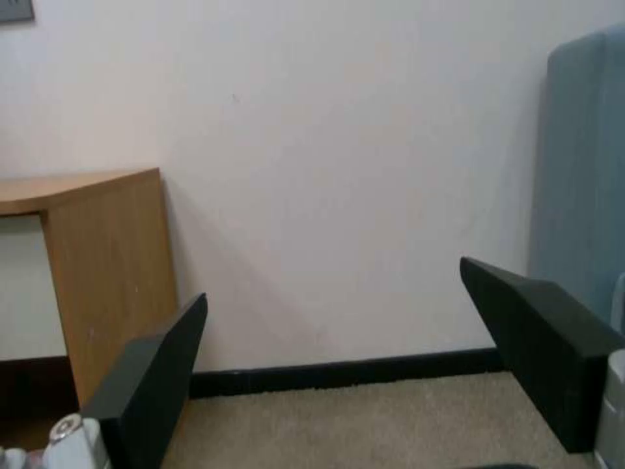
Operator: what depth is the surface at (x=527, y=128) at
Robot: about 68.8 centimetres
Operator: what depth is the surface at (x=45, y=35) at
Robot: about 63.9 centimetres
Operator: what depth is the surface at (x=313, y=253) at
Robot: about 73.2 centimetres
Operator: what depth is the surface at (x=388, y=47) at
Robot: about 65.4 centimetres
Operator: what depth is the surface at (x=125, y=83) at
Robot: about 65.8 centimetres
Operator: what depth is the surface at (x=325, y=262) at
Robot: about 73.7 centimetres
